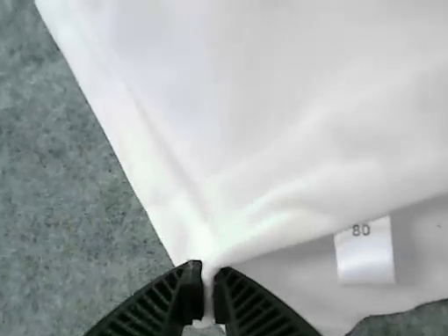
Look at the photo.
### What's the actual width across the small white size label at 364,251? Report lengths in meters.
About 0.015 metres.

